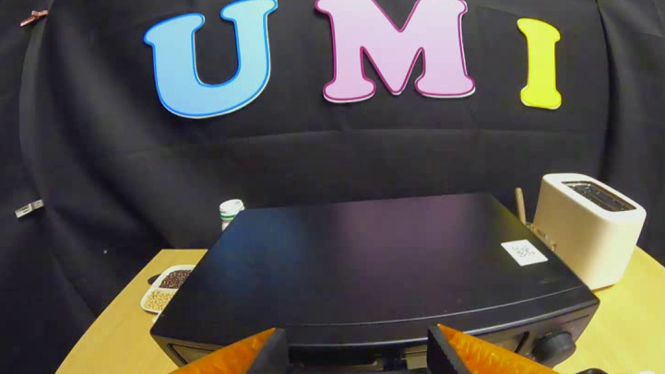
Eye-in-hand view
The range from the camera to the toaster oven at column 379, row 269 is 211 mm.
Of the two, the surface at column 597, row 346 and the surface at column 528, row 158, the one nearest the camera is the surface at column 597, row 346.
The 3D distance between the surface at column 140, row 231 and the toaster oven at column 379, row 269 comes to 808 mm.
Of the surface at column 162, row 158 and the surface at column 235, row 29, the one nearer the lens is the surface at column 235, row 29.
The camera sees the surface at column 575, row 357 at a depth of 213 mm.
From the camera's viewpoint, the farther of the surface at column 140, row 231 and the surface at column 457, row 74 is the surface at column 140, row 231.
